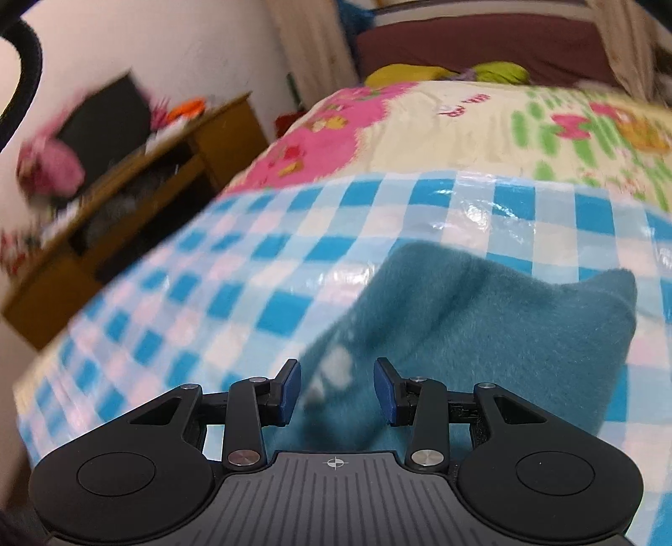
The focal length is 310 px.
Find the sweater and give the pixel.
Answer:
(483, 319)

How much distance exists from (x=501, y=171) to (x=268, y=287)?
0.374 meters

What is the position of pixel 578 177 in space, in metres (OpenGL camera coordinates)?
(0.349, 0.164, -0.332)

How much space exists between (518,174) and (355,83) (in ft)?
5.854

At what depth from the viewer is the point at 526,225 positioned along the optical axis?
12.12 inches

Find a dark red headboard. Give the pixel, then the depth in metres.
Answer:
(483, 42), 1.181 metres

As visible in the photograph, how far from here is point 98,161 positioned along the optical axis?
0.946 m

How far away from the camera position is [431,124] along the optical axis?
579 millimetres

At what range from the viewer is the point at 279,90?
1.847m

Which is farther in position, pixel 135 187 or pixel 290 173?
pixel 135 187

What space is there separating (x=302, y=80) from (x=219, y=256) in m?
1.879

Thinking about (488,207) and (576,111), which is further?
(576,111)

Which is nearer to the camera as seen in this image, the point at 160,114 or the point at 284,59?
the point at 160,114

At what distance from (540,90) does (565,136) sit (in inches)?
16.02

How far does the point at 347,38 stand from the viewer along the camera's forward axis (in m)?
1.562

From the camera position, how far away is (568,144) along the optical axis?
41.3cm

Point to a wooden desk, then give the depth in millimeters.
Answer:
[139, 185], 946 millimeters

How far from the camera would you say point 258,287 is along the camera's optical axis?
1.240 feet

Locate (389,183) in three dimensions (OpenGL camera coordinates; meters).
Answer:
(0.075, 0.152, -0.425)

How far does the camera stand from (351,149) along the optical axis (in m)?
0.606

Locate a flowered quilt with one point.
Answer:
[462,122]
